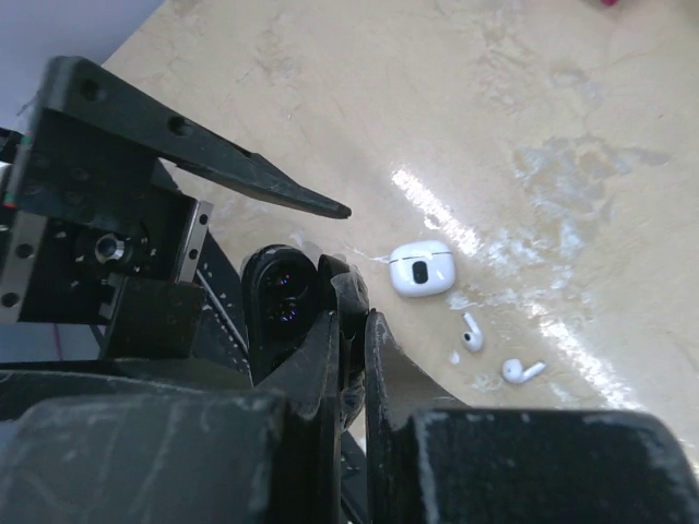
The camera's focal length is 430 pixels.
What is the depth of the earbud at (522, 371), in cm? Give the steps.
True size ≈ 2.7 cm
Edge pixels: (502, 369), (538, 373)
Size in the image = √((538 - 502)² + (373 - 369)²) = 36 px
Depth = focal length · true size / size in the image = 430 · 2.7 / 36 = 32.2 cm
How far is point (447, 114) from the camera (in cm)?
39.8
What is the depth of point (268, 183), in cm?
18.4
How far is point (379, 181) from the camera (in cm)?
40.3
